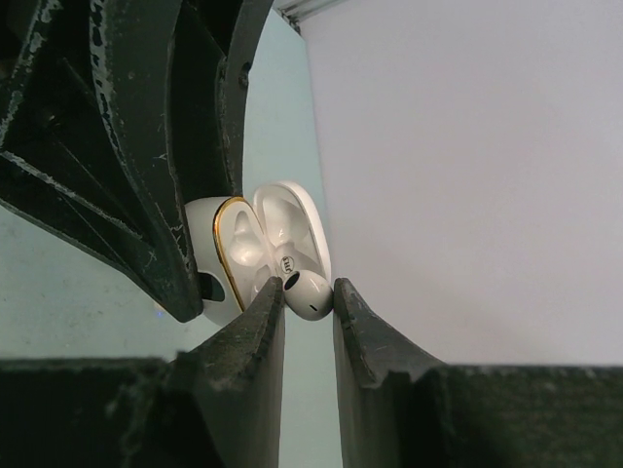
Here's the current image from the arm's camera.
What is the depth value of the spot at pixel (272,166)? 26.1 inches
what is distance of the spot at pixel (481,63) to the camera 27.7 inches
How far away does the spot at pixel (368,148) sit from the point where this was shot? 31.0 inches
Is the gap between the camera and the spot at pixel (580,265) smaller than 20 inches? (Y/N) N
Depth estimate for the spot at pixel (102,38), please. 3.1 inches
How far into the scene is the spot at pixel (564,110), counting from the camera? 25.1 inches
In this photo, does the spot at pixel (30,135) lie less than 2 inches from the point the shot was taken from? (Y/N) N
